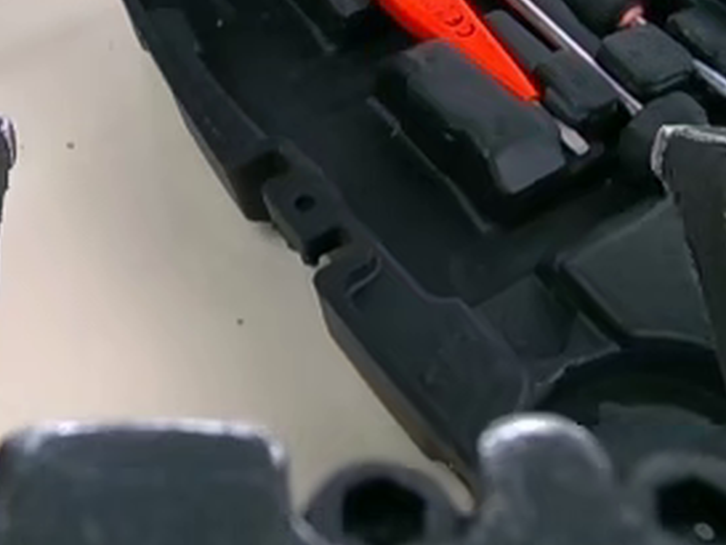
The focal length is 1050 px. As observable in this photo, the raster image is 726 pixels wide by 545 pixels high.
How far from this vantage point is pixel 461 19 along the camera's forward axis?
280 millimetres

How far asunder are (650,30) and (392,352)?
0.384 feet

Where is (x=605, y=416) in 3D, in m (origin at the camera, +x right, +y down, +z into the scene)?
(0.047, 0.028, 0.221)

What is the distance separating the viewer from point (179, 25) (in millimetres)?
275

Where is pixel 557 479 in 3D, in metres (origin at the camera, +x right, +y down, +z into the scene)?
(0.009, 0.009, 0.052)

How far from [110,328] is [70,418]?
0.093 ft

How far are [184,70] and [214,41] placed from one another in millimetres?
34

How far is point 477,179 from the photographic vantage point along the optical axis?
256 mm

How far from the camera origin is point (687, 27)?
0.902 ft

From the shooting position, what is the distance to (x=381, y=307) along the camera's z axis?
225mm

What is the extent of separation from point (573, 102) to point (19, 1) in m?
0.174

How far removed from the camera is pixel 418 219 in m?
0.257

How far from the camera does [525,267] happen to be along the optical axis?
0.248 m

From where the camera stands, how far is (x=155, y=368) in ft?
0.804

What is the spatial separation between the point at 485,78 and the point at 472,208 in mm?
34

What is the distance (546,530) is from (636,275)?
191 mm

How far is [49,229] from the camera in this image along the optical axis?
0.267m

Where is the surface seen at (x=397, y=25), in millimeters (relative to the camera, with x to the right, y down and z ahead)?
(10, -71, 297)
